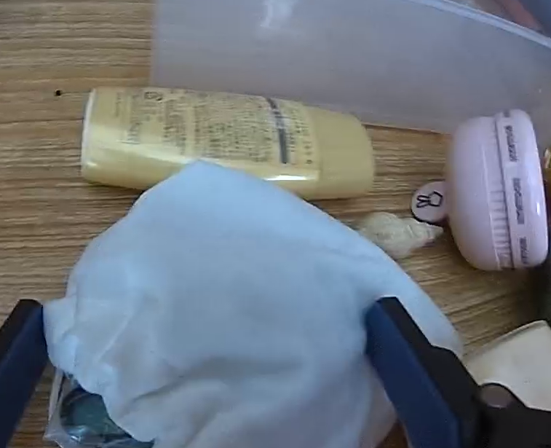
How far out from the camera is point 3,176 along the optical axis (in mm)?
134

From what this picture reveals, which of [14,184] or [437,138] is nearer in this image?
[14,184]

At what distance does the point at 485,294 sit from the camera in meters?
0.17

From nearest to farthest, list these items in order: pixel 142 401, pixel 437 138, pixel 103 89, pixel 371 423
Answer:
pixel 142 401, pixel 371 423, pixel 103 89, pixel 437 138

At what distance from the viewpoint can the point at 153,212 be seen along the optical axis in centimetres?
11.0

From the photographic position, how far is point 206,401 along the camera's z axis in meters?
0.10

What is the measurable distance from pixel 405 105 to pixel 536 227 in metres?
0.09

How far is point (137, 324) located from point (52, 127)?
0.10 m

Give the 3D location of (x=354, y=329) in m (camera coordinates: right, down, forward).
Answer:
(0.021, 0.028, 0.115)

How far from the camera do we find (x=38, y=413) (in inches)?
4.05

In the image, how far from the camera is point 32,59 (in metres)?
0.17

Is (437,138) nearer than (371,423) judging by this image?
No

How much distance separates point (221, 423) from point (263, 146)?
0.286 feet

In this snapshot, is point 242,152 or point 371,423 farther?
point 242,152

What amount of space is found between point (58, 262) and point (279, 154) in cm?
7.9

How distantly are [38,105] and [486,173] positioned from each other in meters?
0.17

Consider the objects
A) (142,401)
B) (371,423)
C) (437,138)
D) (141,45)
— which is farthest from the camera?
(437,138)

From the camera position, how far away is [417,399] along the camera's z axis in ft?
0.28

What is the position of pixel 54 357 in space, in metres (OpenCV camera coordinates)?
(-0.051, 0.033, 0.094)

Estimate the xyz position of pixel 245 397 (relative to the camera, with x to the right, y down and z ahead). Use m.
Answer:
(-0.006, 0.040, 0.098)

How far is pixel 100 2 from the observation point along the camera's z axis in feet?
0.65

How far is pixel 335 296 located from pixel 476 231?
70 mm

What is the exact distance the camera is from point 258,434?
0.10 m
